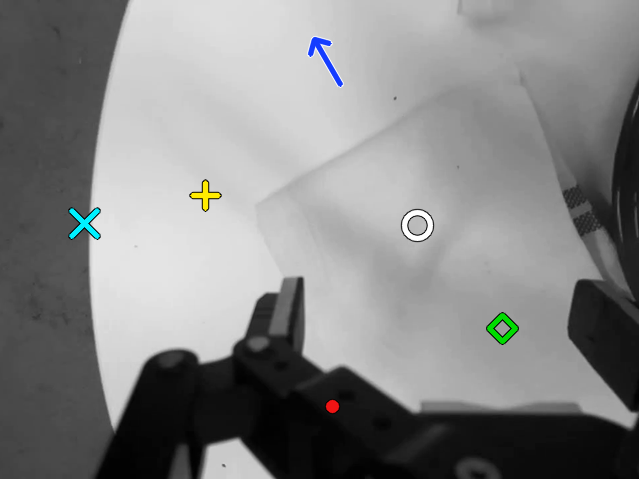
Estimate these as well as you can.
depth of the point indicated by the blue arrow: 23.8 centimeters.
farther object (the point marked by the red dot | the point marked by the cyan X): The point marked by the cyan X.
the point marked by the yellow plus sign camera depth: 26.8 centimeters.
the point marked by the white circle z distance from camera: 24.7 centimeters.
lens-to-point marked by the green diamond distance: 24.5 centimeters.
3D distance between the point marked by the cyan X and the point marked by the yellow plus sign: 96.0 centimeters.
